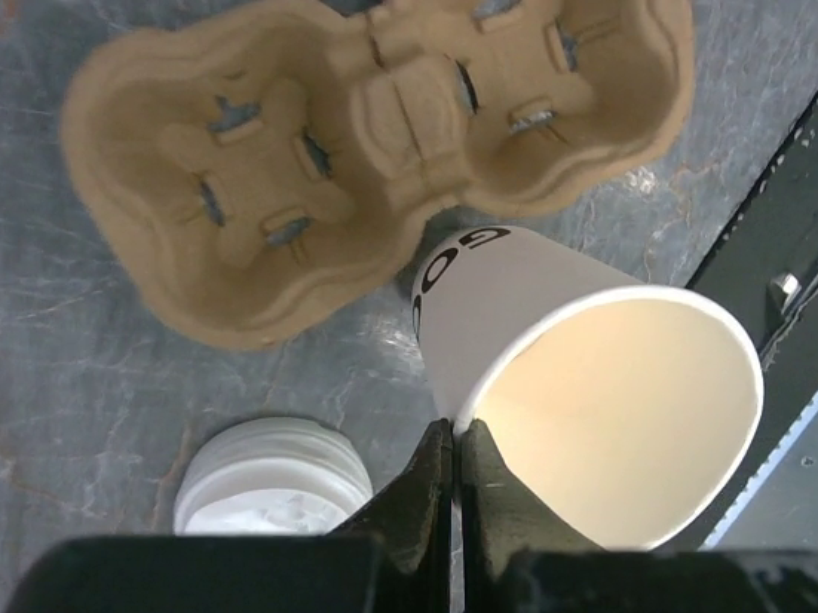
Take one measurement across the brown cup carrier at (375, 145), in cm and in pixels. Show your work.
True span ≈ 20.9 cm
Opposite edges: (93, 215), (692, 67)
Span in pixels = √((692 - 93)² + (215 - 67)²) = 617 px
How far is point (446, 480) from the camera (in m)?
0.10
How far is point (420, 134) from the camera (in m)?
0.20
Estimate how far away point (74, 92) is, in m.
0.17
